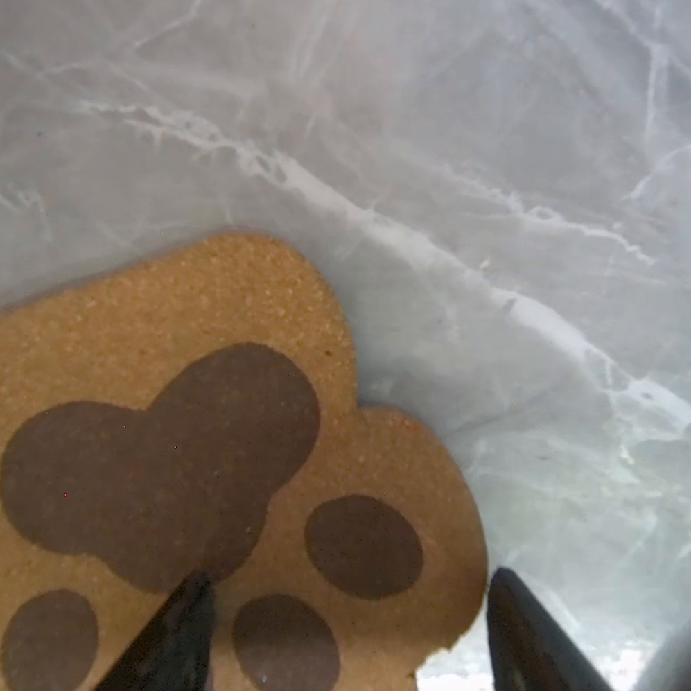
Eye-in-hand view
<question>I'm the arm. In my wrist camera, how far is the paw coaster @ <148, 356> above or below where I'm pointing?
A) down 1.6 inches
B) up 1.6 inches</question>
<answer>B</answer>
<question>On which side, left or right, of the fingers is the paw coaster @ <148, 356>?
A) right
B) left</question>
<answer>B</answer>
